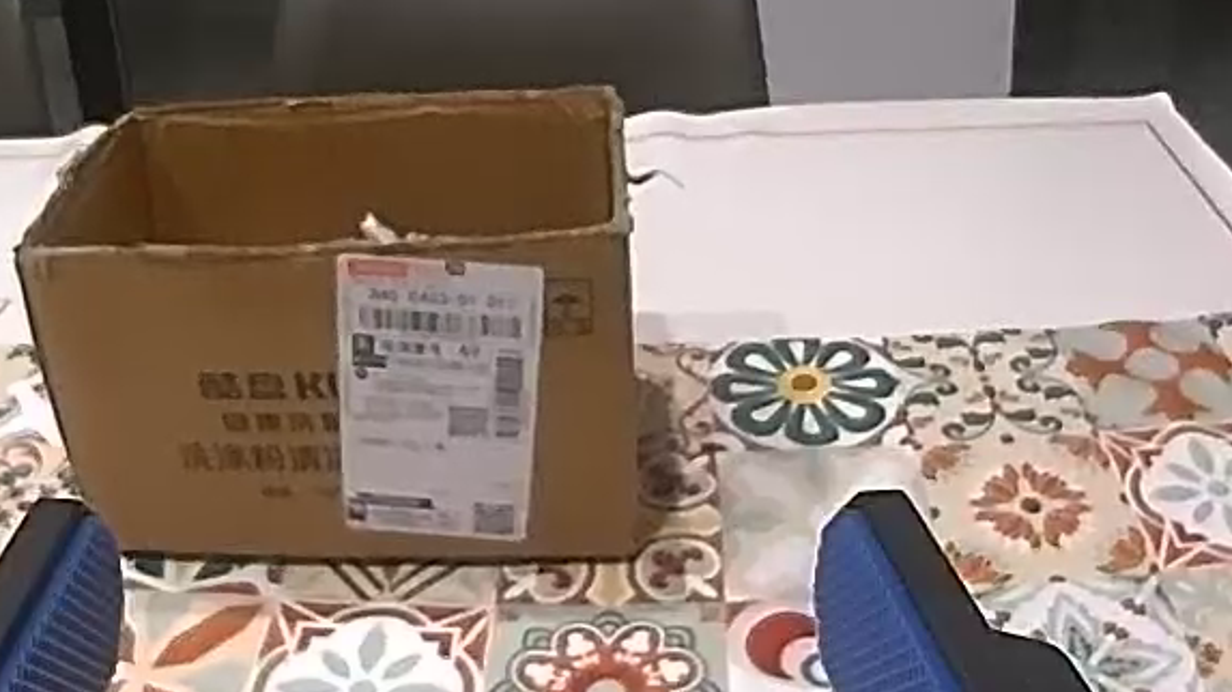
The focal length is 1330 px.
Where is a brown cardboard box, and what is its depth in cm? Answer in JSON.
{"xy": [177, 271], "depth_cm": 47.7}
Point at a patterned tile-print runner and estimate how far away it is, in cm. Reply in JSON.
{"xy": [1179, 503], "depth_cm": 50.2}
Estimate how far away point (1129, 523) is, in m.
0.497
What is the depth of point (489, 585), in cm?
51.4
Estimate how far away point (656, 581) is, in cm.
50.9
